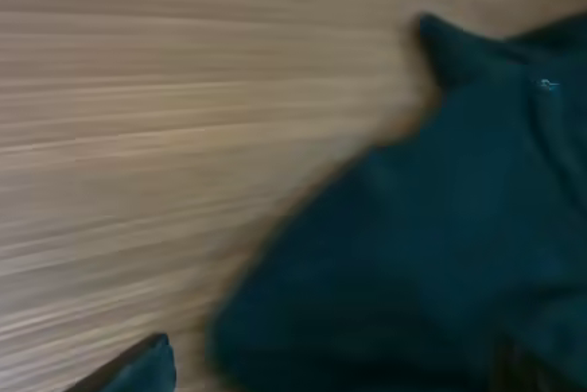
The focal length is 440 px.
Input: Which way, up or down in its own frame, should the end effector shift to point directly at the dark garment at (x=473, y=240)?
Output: Down
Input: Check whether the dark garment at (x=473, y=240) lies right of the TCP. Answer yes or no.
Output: Yes
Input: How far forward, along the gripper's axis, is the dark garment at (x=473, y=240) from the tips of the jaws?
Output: 13.4 centimetres
